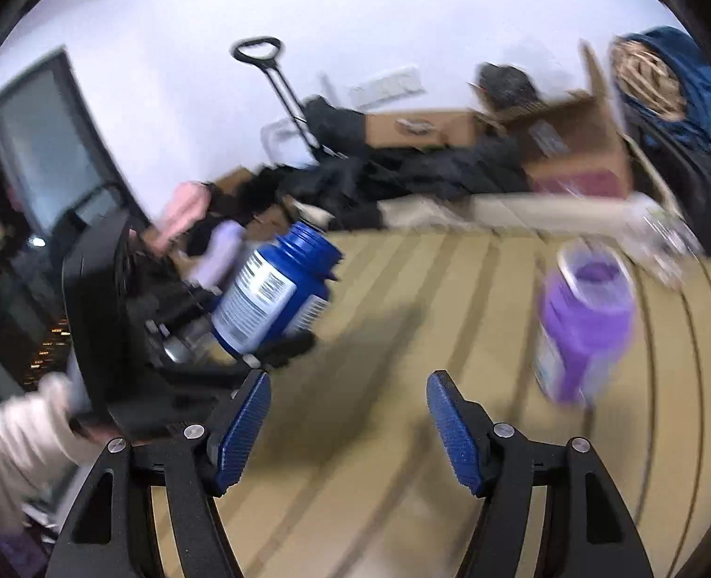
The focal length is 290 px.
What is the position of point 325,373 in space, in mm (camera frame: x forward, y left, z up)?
(271, 29, -82)

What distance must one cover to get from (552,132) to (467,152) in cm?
17.4

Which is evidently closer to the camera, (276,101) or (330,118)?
(330,118)

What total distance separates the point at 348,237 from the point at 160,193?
1.608m

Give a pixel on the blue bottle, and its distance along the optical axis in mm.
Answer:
[273, 293], 170 mm

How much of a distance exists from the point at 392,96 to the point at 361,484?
37.28 inches

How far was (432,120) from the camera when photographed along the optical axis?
42.1cm

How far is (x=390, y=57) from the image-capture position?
2.133ft

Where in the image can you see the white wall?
(354, 27)

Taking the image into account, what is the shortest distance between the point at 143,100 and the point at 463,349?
2.097m

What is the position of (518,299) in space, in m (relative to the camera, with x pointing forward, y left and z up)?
(0.243, -0.156, -0.009)

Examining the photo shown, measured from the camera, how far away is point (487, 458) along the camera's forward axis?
0.061 meters

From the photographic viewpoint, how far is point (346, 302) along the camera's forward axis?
0.342 m

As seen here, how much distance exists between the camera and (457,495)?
5.64 inches

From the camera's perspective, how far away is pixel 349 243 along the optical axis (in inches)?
17.83

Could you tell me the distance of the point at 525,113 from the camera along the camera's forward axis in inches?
13.01

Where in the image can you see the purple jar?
(583,321)

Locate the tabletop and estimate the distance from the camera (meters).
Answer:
(377, 448), 0.193 meters

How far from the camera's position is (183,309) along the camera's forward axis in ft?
0.626

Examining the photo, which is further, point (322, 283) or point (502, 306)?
point (502, 306)

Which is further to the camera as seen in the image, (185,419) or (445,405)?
(185,419)
